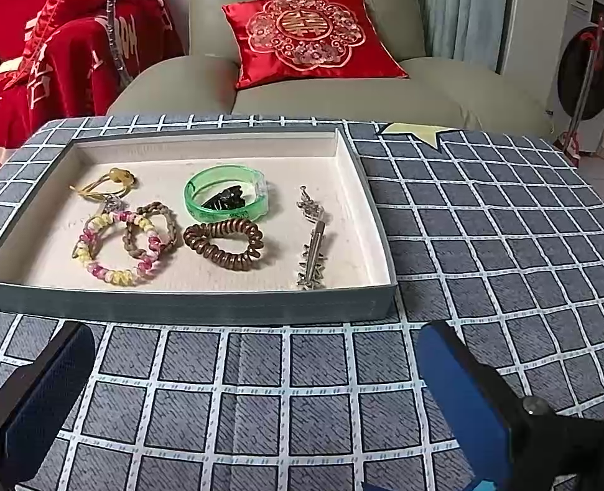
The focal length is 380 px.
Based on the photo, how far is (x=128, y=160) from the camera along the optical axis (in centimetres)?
37.1

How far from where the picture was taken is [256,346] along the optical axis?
23.0 cm

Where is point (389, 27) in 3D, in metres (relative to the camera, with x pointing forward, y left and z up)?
(1.069, -0.303, 0.688)

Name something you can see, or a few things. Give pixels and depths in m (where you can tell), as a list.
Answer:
- bead (106, 182): 0.343 m
- green bangle (202, 189)
- brown coil hair tie (223, 245)
- shallow grey tray (190, 305): 0.220 m
- table (514, 257): 0.299 m

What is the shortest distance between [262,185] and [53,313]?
0.652ft

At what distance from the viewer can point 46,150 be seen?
15.50 inches

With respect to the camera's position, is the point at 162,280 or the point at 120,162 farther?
the point at 120,162

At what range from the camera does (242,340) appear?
23.3 centimetres

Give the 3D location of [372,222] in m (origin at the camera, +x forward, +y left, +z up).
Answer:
(0.285, -0.053, 0.017)

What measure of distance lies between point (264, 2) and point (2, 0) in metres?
1.15

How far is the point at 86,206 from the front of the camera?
314mm

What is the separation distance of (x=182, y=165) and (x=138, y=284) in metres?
0.16

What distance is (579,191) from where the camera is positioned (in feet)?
1.26

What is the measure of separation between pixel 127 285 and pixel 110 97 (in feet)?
2.38

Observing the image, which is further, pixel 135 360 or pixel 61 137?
pixel 61 137

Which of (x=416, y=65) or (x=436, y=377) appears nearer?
(x=436, y=377)

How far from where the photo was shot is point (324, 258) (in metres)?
0.29

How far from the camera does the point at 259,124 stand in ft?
1.48
